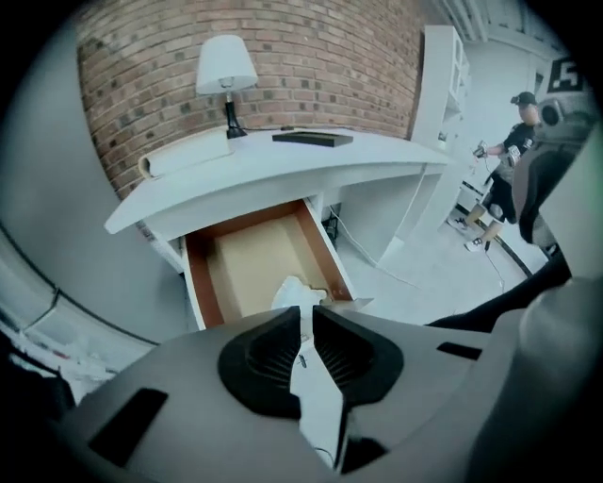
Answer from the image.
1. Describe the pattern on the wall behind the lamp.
Rows of bricks
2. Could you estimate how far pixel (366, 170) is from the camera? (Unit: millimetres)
286
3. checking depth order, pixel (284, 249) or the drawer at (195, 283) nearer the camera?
drawer at (195, 283)
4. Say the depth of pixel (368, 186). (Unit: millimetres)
737
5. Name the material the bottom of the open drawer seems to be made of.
Wood, by the look of it
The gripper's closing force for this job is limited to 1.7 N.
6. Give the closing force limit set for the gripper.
1.7 N
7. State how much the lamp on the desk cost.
The photo can't show what the lamp cost.
